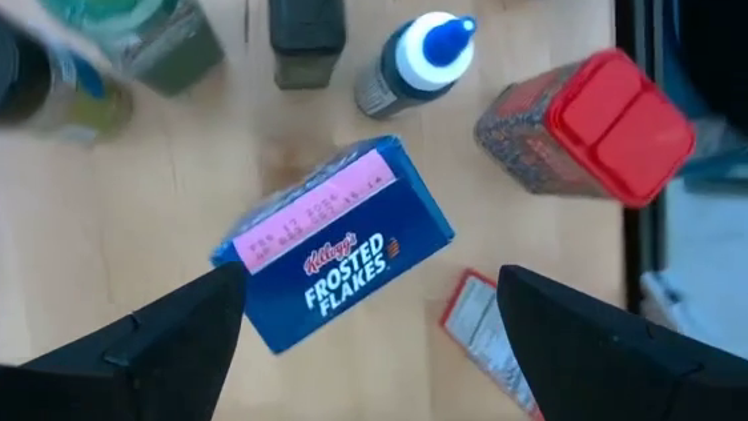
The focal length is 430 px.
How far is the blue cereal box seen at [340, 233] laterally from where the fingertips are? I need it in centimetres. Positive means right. -0.7
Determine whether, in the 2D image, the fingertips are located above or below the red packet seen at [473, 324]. above
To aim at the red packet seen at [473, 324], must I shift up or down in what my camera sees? down
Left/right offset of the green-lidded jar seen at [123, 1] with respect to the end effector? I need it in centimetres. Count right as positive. -7.8
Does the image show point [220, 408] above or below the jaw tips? below
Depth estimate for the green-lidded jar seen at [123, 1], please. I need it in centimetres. 13.9
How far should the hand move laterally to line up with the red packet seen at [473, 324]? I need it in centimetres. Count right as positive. 6.9
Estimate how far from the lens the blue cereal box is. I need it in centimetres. 13.5
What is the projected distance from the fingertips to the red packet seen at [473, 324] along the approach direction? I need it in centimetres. 10.6
